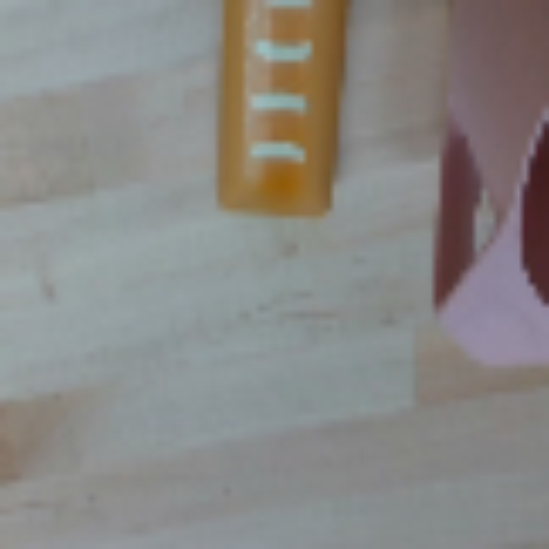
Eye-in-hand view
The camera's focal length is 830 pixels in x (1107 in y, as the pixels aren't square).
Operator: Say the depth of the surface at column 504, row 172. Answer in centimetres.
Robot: Around 24.2 cm.
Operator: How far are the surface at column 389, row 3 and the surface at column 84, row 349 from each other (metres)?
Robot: Somewhere around 0.163 m.
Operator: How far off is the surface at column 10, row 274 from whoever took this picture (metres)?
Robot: Around 0.337 m.
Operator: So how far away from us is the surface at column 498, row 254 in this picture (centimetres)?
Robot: 24.4 cm from the camera.
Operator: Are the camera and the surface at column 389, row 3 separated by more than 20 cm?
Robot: Yes.
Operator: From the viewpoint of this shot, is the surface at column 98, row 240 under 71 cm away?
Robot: Yes.
